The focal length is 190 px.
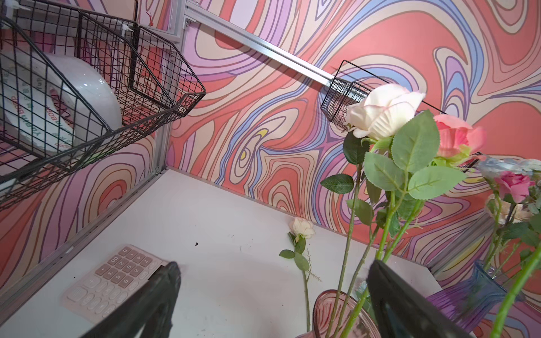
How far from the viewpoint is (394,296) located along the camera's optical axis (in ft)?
0.24

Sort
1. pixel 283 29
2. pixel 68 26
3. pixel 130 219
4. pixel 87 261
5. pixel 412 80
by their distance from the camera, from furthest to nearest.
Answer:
pixel 412 80 > pixel 283 29 > pixel 130 219 > pixel 87 261 > pixel 68 26

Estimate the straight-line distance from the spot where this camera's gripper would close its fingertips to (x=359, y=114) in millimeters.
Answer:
205

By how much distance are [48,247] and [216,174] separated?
16.87 inches

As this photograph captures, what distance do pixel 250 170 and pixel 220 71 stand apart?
321 millimetres

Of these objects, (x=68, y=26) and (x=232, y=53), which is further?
(x=232, y=53)

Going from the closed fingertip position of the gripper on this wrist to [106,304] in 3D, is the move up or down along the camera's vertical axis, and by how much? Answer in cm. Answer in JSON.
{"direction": "down", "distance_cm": 16.1}

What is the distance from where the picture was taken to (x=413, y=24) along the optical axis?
20.27 inches

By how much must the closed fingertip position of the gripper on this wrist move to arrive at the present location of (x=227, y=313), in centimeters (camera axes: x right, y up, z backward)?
(-9.1, -23.0, -29.0)

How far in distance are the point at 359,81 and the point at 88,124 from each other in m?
0.62

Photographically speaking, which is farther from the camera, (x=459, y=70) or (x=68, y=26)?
(x=459, y=70)

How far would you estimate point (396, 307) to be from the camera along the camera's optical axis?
0.07 m

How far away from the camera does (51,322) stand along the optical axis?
0.936 ft

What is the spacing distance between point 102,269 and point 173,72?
479 mm

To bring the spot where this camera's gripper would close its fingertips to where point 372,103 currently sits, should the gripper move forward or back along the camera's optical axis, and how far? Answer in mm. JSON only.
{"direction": "forward", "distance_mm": 128}

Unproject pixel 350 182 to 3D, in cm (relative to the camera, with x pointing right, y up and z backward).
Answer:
(11.8, -2.2, -28.3)

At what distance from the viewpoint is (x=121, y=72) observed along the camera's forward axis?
0.37 meters

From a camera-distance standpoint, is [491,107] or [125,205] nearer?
[125,205]

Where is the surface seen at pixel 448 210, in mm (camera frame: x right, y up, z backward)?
(686, -163, -733)

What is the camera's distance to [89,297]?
0.31 m

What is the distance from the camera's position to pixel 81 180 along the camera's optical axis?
39.9 centimetres

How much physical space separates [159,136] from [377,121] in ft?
2.14

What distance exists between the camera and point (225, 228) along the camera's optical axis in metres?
0.56

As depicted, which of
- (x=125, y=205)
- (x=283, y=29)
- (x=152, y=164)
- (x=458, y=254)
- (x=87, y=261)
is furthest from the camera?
(x=458, y=254)

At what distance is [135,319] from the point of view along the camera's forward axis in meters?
0.07

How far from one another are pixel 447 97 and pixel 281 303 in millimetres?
734

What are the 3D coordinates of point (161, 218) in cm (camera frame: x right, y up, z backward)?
(-29.2, -13.0, -49.6)
